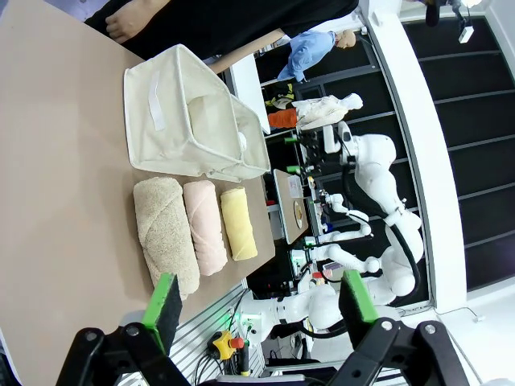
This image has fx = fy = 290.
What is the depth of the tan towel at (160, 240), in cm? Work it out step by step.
Physical size ~ 8.8 cm
Edges: (141, 244), (190, 234)
Apparent size = sqrt((190 - 141)**2 + (244 - 234)**2) = 50 px
Depth = focal length * physical size / apparent size = 290 * 8.8 / 50 = 51.0 cm
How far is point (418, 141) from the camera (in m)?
3.613
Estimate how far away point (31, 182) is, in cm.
29.7
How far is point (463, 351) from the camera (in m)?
2.334
